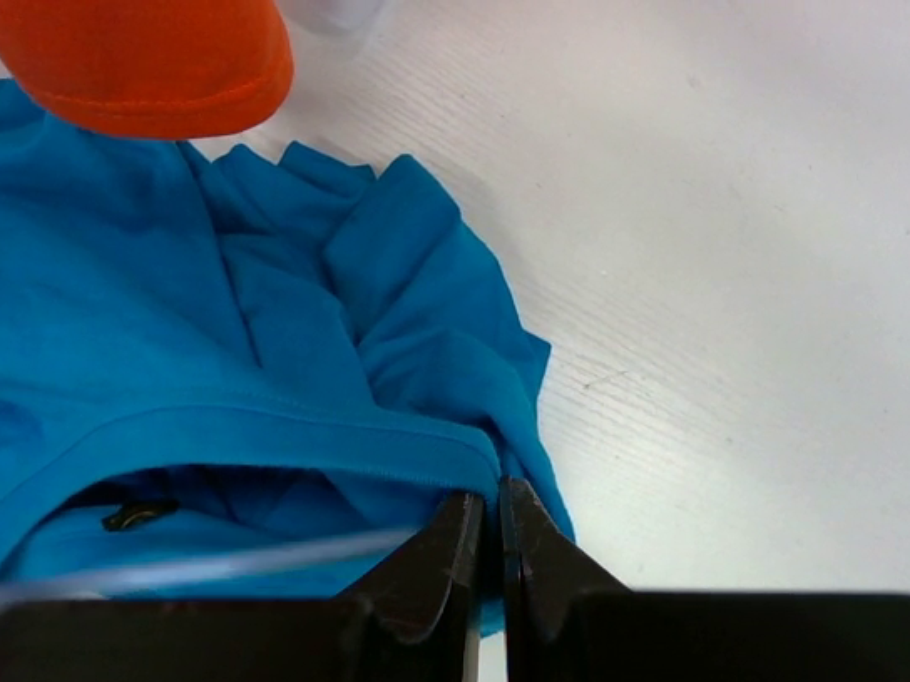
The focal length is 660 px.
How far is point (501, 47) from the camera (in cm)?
27.6
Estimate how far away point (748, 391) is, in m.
0.312
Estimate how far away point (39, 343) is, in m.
0.202
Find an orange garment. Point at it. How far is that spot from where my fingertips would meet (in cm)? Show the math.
Where the fingertips would meet: pixel (491, 490), depth: about 14.9 cm
Orange garment: pixel (126, 67), depth: about 16.1 cm
Ahead = object depth - fingertip depth = 16.1 - 14.9 = 1.2 cm
Right of the fingertips: about -9.0 cm
Down from the fingertips: about -10.3 cm
Distance = sqrt(ahead^2 + right^2 + down^2) = sqrt(1.2^2 + (-9.0)^2 + (-10.3)^2) = 13.7 cm
